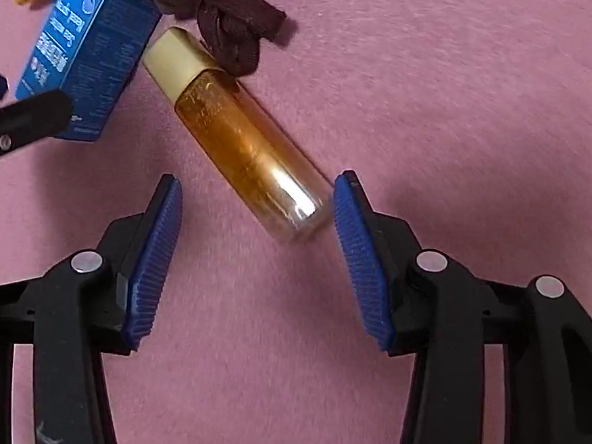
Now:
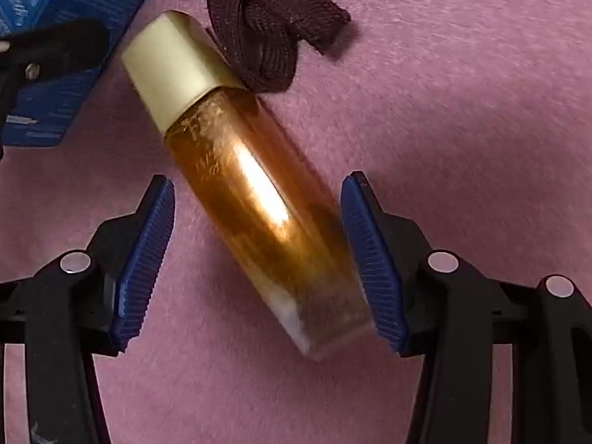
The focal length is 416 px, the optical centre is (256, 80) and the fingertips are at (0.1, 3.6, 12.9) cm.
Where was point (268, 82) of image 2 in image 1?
[242, 68]
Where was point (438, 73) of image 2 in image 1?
[349, 43]
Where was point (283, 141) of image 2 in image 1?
[256, 106]
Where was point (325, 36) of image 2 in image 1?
[269, 28]
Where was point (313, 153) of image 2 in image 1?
[277, 111]
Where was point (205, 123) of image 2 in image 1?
[199, 91]
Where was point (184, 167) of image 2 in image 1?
[189, 124]
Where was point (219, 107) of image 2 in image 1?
[208, 81]
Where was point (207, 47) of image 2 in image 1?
[198, 48]
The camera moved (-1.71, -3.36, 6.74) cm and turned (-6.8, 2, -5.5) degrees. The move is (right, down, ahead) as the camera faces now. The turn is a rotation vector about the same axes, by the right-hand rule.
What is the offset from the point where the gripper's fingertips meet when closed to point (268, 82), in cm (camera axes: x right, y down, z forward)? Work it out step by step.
Match in image 1: (242, 68)
Lens distortion: small
Corrected for the turn = (242, 68) rotated by (6.8, -2, 5.5) degrees = (231, 16)
Shift in y = 16 - 82 = -66 px
Pixels from centre = 16 - 80 = -64 px
Depth = (focal length · move down - pixels from centre · move ahead) / shift = (416 · (-3.36) - (-64) · 6.74) / (-66) = (-1397.76 - (-431.36)) / (-66) = -966.4 / (-66) = 14.6 cm
Right of the camera = (x - centre x) · depth / focal length = (268 - 256) · 14.6 / 416 = 0.4 cm
Down from the camera = (y - centre y) · depth / focal length = (82 - 80) · 14.6 / 416 = 0.1 cm
From the fingertips = (right, down, depth) - fingertips = (0.4, 0.1, 14.6) - (0.1, 3.6, 12.9) = (0.3, -3.5, 1.7) cm
Between the fingers? no
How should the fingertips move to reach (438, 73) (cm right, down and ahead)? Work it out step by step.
Match in image 1: (349, 43)
Lens distortion: too large to triangulate
Depth ≈ 12.4 cm
Right of the camera ≈ 5.8 cm
Down from the camera ≈ -0.2 cm
From the fingertips = (right, down, depth) - fingertips = (5.8, -0.2, 12.4) - (0.1, 3.6, 12.9) = (5.7, -3.8, -0.5) cm
Between the fingers? no
